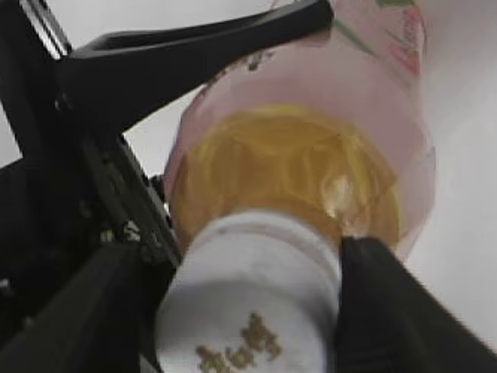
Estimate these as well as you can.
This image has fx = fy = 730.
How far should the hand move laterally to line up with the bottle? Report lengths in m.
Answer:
right: 0.013
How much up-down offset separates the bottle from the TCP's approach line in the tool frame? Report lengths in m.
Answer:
up: 0.012
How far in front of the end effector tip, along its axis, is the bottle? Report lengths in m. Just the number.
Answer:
0.030
